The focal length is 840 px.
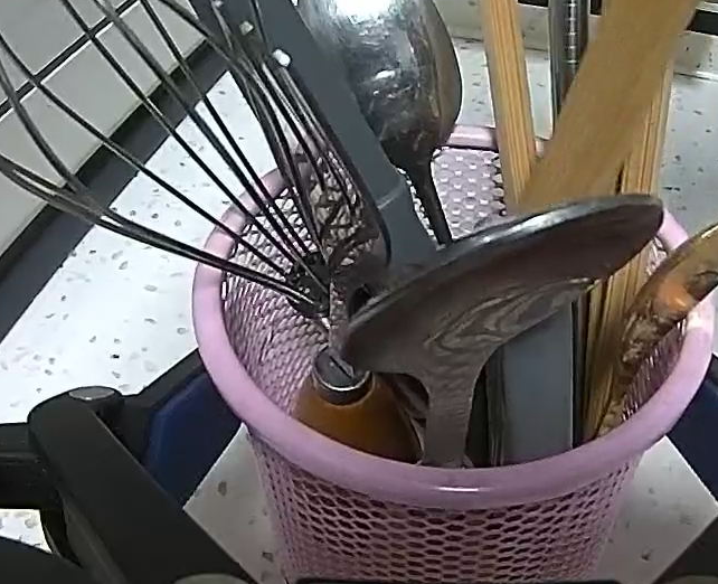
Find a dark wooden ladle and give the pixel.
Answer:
(509,270)

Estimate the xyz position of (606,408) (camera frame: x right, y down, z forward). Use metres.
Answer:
(0.041, 0.020, 0.136)

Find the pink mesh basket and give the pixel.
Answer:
(455, 499)

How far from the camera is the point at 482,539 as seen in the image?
117 mm

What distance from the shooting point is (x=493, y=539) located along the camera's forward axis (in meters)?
0.118

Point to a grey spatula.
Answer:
[254,35]

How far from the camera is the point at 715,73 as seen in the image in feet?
1.214

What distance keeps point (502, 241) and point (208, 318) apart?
55mm

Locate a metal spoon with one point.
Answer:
(388, 57)

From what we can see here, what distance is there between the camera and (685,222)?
0.941 feet

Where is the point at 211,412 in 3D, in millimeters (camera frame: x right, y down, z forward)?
(-23, 19, 128)

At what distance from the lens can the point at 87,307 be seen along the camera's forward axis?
25.6 cm

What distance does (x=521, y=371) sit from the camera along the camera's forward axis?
0.409 feet

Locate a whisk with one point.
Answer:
[97, 57]

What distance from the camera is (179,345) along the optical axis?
0.245 metres

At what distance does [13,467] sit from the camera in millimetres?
95
